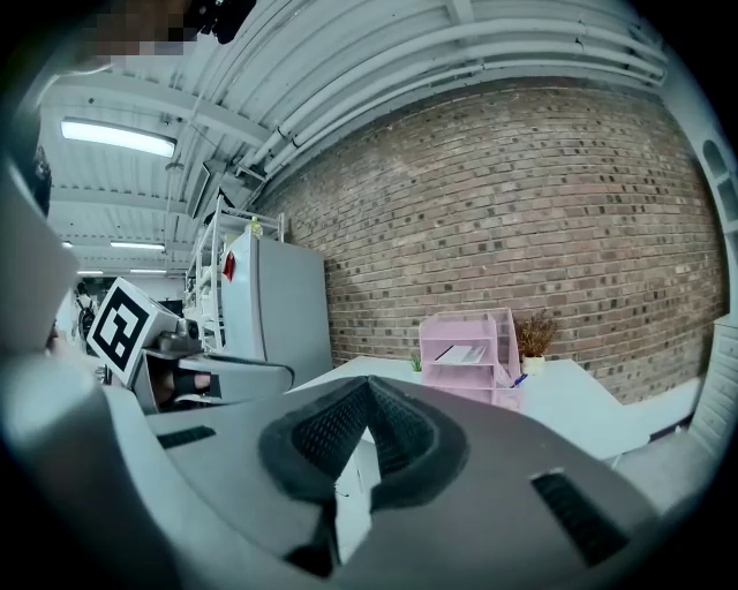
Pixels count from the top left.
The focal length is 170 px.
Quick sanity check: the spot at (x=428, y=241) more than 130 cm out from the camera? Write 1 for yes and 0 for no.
0
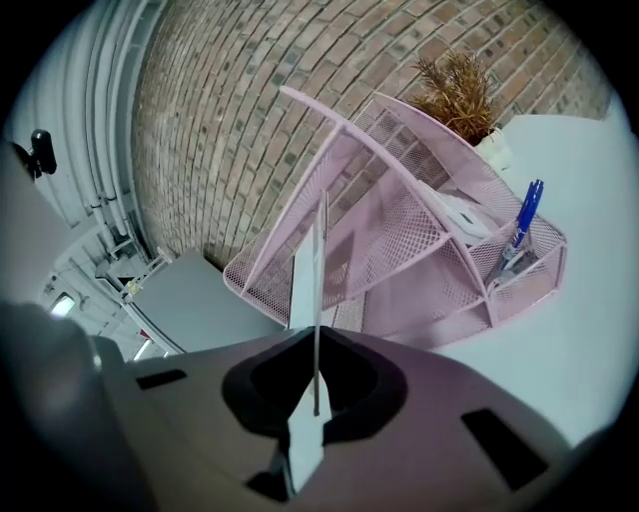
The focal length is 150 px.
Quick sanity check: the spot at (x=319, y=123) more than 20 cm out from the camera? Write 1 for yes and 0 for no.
1
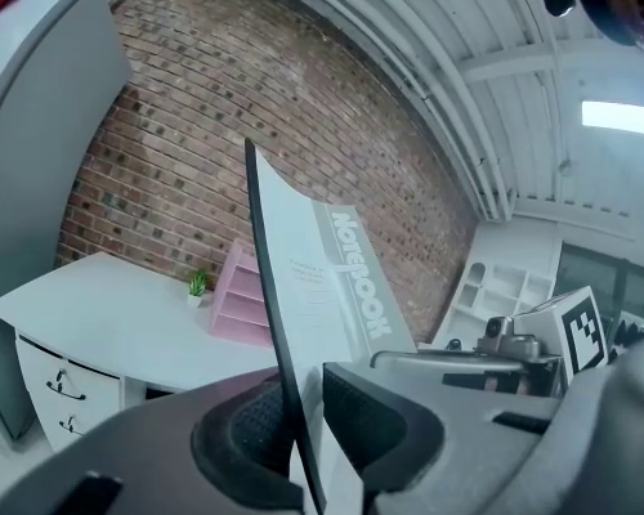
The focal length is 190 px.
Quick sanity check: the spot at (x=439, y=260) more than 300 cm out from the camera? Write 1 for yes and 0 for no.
0
